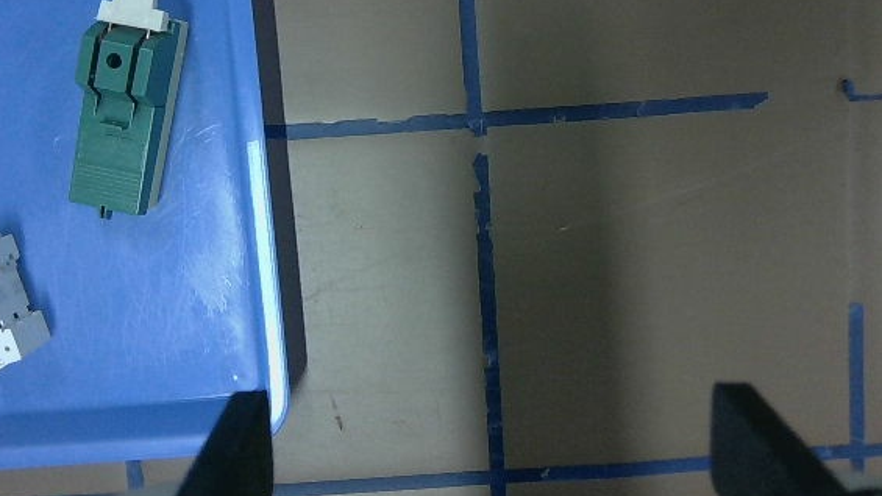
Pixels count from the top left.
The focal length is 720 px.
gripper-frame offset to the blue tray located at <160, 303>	Left: 0.187 m, down: 0.080 m and forward: 0.296 m
